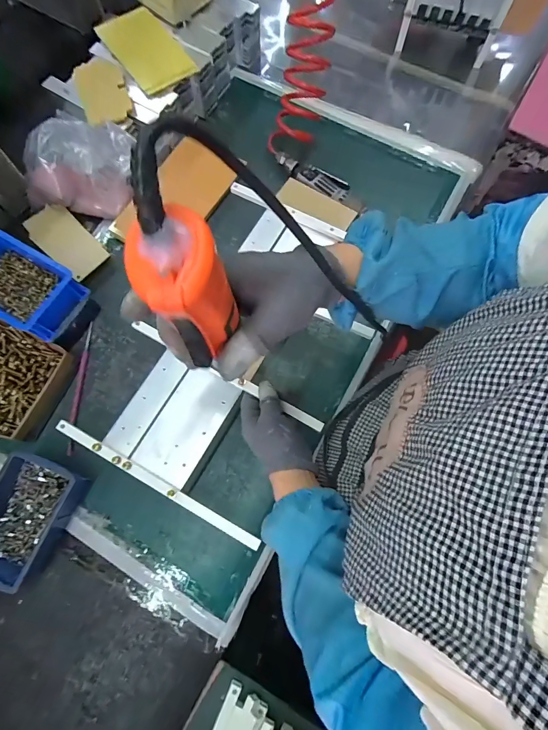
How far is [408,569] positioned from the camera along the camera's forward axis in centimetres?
19.1

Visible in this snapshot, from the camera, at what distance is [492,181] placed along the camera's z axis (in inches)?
29.12

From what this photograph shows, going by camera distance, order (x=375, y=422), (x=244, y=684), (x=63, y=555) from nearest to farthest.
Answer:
(x=375, y=422), (x=244, y=684), (x=63, y=555)

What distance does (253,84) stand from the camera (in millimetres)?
701

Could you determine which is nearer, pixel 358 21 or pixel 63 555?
pixel 63 555

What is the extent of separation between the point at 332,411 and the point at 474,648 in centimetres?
36.2

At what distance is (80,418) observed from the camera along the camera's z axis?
0.51 meters

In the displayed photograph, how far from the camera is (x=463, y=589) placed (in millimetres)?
165

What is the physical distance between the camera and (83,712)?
1.381ft

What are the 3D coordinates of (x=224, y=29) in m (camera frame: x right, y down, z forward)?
(-0.090, -0.612, 0.641)

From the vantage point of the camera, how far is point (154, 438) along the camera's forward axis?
454 millimetres

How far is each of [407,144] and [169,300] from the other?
0.68 meters

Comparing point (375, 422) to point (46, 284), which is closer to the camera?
point (375, 422)

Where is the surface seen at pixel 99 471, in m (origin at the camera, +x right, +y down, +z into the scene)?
(-0.242, 0.148, 0.488)

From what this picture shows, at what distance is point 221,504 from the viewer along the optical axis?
0.48m

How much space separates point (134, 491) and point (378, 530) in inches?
14.61

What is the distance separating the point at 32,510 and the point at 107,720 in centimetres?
26.5

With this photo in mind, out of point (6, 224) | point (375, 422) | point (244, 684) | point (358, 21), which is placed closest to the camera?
point (375, 422)

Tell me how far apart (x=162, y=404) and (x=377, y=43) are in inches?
37.24

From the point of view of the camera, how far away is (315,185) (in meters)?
0.58

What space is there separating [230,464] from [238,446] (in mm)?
27

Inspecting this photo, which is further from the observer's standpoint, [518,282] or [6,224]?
[6,224]

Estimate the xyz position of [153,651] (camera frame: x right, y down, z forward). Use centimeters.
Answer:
(-14.9, 35.3, 43.3)
